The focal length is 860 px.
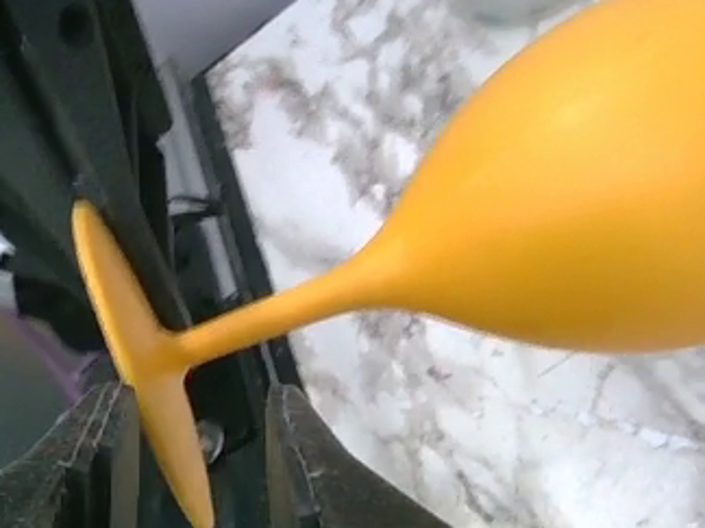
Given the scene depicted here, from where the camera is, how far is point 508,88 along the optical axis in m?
0.17

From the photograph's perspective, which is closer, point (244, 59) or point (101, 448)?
point (101, 448)

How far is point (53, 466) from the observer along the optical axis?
0.10m

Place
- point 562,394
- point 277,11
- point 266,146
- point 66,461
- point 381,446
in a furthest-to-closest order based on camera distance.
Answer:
point 277,11 > point 266,146 > point 381,446 > point 562,394 > point 66,461

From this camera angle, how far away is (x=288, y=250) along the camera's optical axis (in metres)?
0.56

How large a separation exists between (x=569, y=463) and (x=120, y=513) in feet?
1.01

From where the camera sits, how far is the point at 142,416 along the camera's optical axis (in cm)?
15.3

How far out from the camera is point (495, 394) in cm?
44.0

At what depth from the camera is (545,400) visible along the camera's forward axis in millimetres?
425

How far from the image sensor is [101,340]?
0.48 meters

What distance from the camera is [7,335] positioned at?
68.9 centimetres

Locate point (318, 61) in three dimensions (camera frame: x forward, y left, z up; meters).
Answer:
(0.641, 0.026, 0.150)

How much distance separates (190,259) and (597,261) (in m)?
0.48

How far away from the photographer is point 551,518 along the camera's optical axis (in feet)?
1.30

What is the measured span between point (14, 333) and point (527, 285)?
61.1cm

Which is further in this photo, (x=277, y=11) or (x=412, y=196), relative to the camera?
(x=277, y=11)

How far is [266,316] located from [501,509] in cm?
27.1

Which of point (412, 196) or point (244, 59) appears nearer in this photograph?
point (412, 196)

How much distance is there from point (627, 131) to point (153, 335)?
0.326 ft

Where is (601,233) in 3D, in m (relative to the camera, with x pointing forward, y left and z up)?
(0.158, -0.043, 0.005)

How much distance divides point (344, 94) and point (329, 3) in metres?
0.10

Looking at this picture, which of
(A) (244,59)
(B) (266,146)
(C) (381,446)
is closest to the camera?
(C) (381,446)

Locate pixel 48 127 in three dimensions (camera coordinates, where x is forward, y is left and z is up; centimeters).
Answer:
(18.4, 6.8, 3.1)
